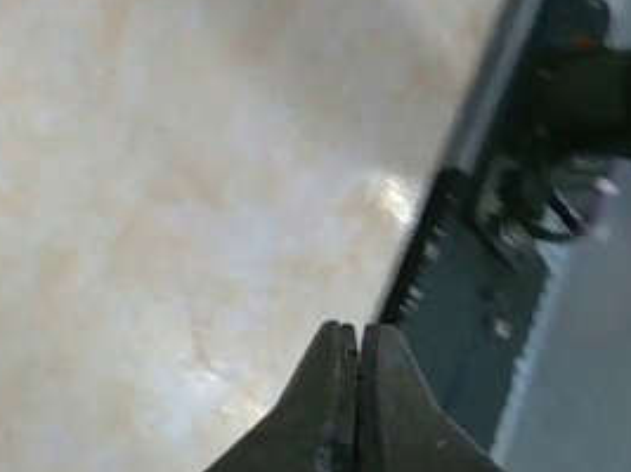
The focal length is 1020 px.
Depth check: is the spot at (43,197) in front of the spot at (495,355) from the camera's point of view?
yes
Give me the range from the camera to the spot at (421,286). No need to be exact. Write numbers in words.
twenty inches
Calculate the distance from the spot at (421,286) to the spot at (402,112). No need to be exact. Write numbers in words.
three inches
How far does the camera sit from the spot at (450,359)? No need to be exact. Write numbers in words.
twenty-one inches
